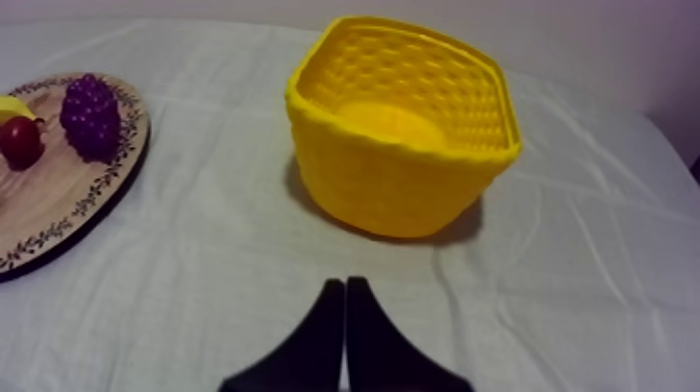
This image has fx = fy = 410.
<question>Is the spot at (650,31) farther from the camera than the basket at pixel (401,125), or is it the other way around?
[a] the basket at pixel (401,125) [b] the spot at (650,31)</question>
<answer>[b]</answer>
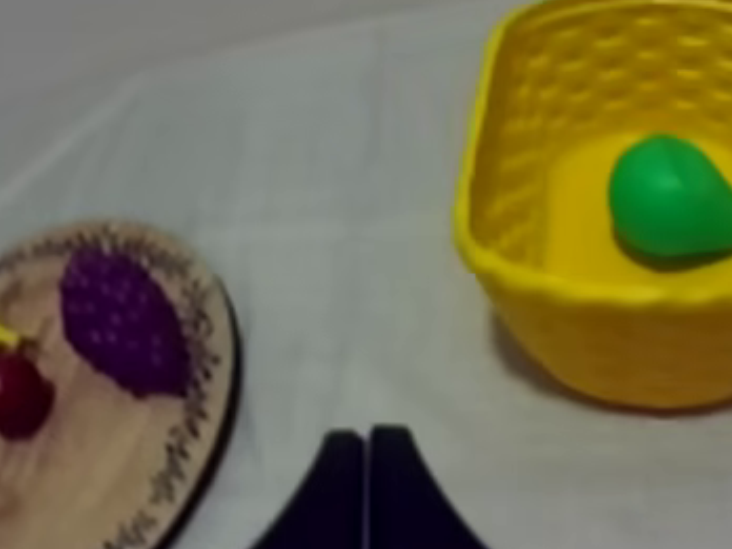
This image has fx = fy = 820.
<question>Is the spot at (7,507) farther from the camera than the yellow basket at pixel (659,350), or is it the other way around?
[a] the spot at (7,507) [b] the yellow basket at pixel (659,350)</question>
<answer>[a]</answer>
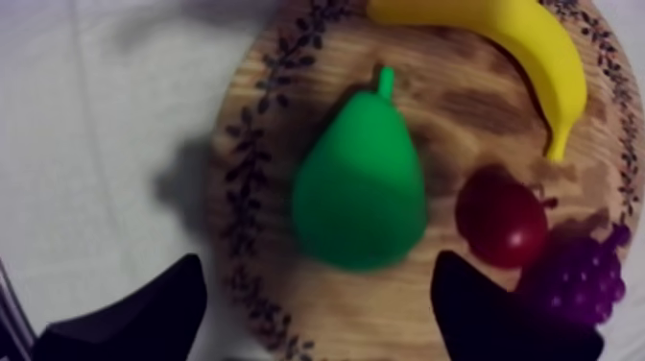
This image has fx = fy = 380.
<question>Is the spot at (418,75) farther from the camera than the pear at pixel (360,192), or is it the other way around?
[a] the spot at (418,75) [b] the pear at pixel (360,192)</question>
<answer>[a]</answer>
